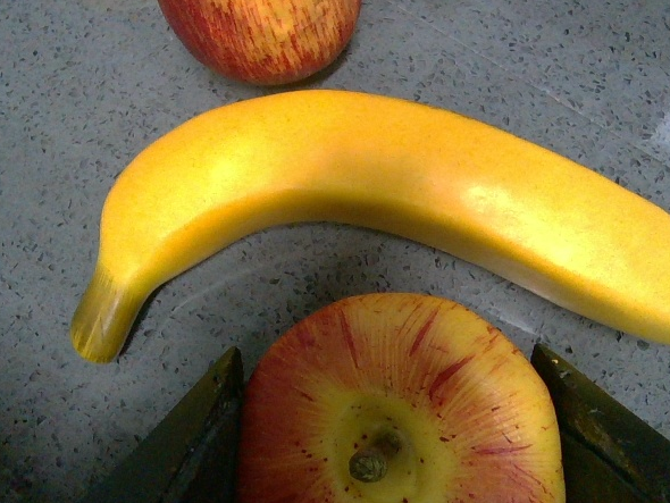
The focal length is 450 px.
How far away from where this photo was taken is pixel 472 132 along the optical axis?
0.125m

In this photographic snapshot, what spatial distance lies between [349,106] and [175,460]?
10.0 cm

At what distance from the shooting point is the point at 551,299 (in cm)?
13.5

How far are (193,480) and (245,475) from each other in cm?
1.4

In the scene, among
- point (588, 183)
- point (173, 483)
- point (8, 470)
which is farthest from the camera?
point (8, 470)

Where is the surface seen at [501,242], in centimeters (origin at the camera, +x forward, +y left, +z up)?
(12.2, -4.5, 0.2)

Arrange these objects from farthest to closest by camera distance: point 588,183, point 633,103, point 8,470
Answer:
1. point 633,103
2. point 8,470
3. point 588,183

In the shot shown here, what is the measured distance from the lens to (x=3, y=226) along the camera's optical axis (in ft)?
0.543

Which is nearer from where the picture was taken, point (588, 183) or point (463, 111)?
point (588, 183)

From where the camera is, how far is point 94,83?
0.184 meters

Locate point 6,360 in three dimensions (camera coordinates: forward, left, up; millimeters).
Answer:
(151, 110, -37)

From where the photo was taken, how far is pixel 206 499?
72mm

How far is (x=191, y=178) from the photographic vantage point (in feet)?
0.427

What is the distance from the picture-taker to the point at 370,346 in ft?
0.263

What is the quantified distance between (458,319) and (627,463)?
3.2 centimetres

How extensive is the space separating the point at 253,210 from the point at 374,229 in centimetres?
4.4

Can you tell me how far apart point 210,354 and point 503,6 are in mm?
176

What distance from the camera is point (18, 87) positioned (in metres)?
0.185

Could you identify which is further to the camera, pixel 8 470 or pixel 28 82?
pixel 28 82

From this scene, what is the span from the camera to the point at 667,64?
171 mm

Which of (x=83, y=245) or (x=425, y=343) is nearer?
(x=425, y=343)

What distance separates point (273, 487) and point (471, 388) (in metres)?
0.038

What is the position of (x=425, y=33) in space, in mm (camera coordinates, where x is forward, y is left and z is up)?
(181, -36, 87)
